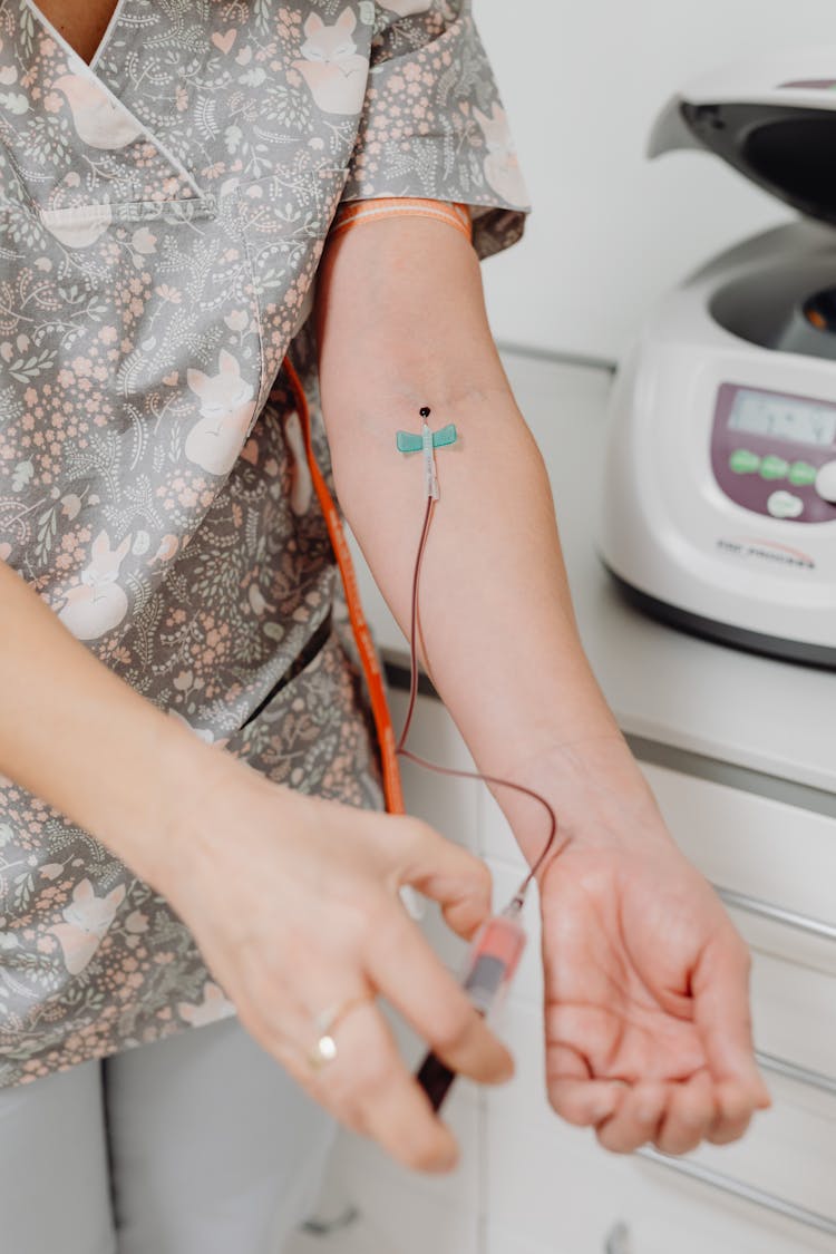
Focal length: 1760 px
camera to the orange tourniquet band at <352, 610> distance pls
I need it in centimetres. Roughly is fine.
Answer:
82 centimetres
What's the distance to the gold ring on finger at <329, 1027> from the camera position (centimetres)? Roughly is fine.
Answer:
51 centimetres
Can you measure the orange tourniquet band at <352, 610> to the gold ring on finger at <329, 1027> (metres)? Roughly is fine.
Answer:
0.33 metres
